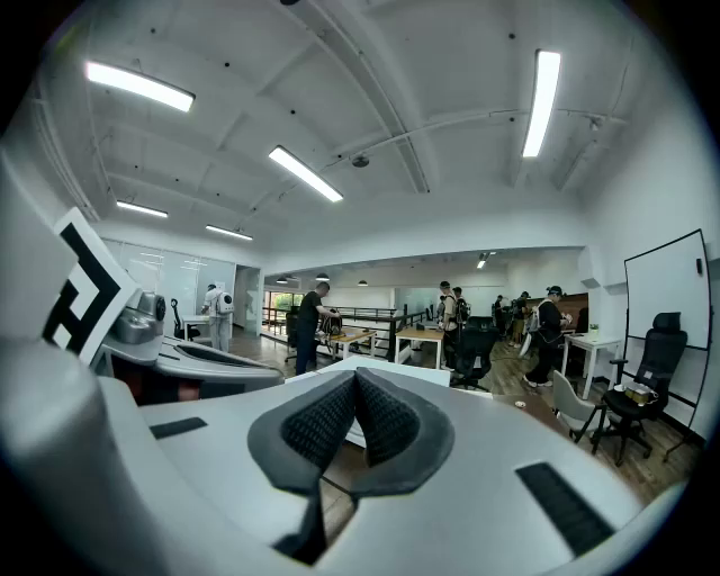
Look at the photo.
1. What is the distance between the camera and pixel (226,237), in m? No need to be exact. Tell me briefly.
From the lens, pixel (226,237) is about 4.4 m away.
2. From this vantage point, how far off is pixel (460,230), in m? No need to be exact. Tell me briefly.
Seen from the camera, pixel (460,230) lies at a depth of 2.5 m.
3. Which one's nearer, pixel (435,152) or pixel (366,371)? Tell me briefly.
Looking at pixel (435,152) and pixel (366,371), what sits nearer the lens is pixel (366,371).
4. is pixel (257,276) further away than 7 m from cam
(yes/no)
no
5. In three-dimensional space, how far apart are pixel (257,276) and pixel (460,230), in m? No need to be exact. Tell me briefly.
Straight-line distance, pixel (257,276) to pixel (460,230): 5.9 m.
6. How far is pixel (253,380) from me, looking through this camera, in m? No need to be exact. Tell me briefly.
In camera coordinates, pixel (253,380) has a depth of 0.1 m.
7. Depth estimate for pixel (358,399), please. [m] No need to be exact. Tell me briefly.
Relative to the camera, pixel (358,399) sits at a depth of 0.1 m.
8. Work out how far pixel (366,371) is from pixel (435,152). [m] No need to be exact. Tell me briefly.
The actual distance between pixel (366,371) and pixel (435,152) is close to 3.0 m.
